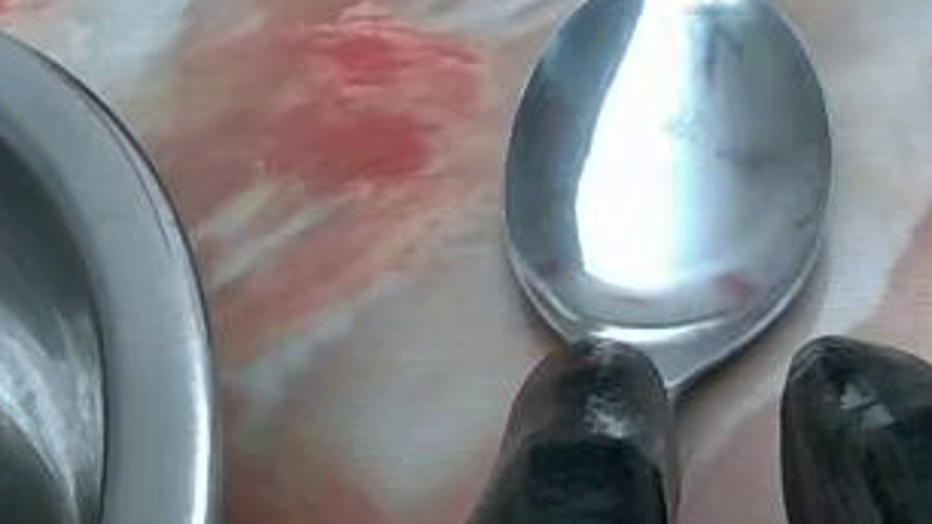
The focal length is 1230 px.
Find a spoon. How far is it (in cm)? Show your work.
Position in the image: (668, 162)
Opposite edges: (521, 94), (824, 245)
Apparent size = √((824 − 521)² + (245 − 94)²) = 339 px
Real size ≈ 4.4 cm
Distance from the camera = focal length × real size / apparent size = 1230 × 4.4 / 339 = 16.0 cm
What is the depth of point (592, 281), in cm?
14.5
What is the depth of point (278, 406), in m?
0.144
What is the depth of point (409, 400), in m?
0.142
